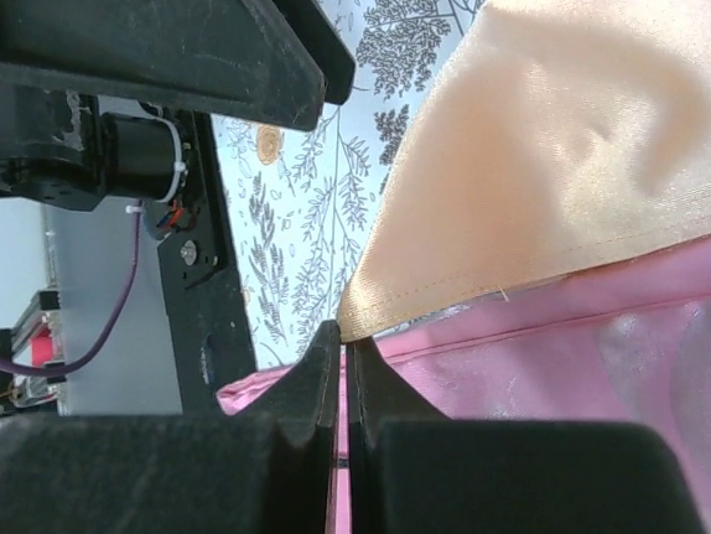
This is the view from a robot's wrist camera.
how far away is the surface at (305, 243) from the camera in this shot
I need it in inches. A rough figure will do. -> Approx. 11 in
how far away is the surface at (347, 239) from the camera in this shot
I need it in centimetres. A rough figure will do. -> Approx. 26 cm
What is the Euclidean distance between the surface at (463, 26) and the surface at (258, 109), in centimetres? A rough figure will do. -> Approx. 14 cm
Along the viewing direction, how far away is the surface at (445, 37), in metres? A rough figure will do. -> Approx. 0.21 m
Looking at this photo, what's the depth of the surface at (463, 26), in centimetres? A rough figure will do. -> Approx. 21 cm
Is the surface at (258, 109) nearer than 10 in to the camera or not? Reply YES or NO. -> YES
